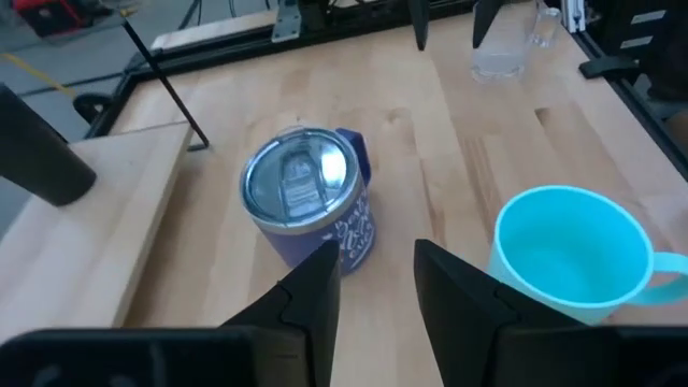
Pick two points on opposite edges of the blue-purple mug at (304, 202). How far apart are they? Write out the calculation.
Physical span ≈ 10.0 cm
Edge pixels: (245, 207), (368, 197)
Apparent span = √((368 − 245)² + (207 − 197)²) = 123 px
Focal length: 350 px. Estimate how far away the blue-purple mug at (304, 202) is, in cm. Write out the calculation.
Distance from the camera = focal length × physical span ÷ apparent span = 350 × 10.0 ÷ 123 = 28.5 cm
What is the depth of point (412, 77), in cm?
49.0
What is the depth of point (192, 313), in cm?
34.2
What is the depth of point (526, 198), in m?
0.24
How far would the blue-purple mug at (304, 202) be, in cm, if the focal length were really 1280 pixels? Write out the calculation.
Distance from the camera = focal length × physical span ÷ apparent span = 1280 × 10.0 ÷ 123 = 104.1 cm
